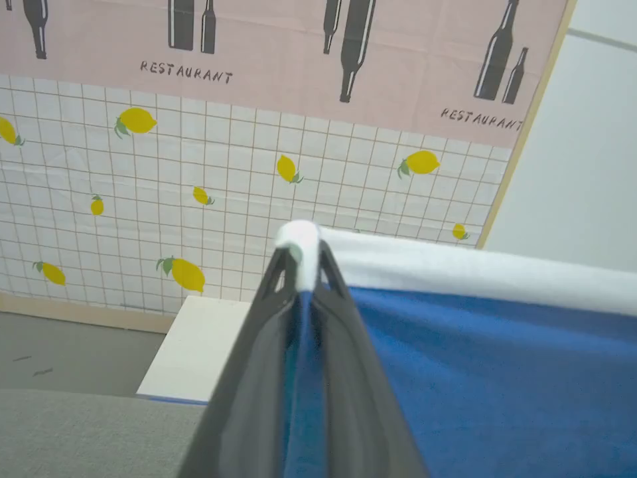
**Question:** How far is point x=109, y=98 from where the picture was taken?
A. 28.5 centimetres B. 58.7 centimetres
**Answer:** B. 58.7 centimetres

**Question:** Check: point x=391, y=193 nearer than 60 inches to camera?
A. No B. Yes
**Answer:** B. Yes

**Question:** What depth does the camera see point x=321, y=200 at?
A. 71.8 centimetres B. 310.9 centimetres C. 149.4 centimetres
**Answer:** A. 71.8 centimetres

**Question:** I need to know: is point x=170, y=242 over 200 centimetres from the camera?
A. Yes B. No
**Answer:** B. No

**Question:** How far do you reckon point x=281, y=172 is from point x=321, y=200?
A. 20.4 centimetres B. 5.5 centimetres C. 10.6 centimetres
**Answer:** C. 10.6 centimetres

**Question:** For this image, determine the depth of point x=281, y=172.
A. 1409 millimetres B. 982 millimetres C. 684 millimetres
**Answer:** C. 684 millimetres

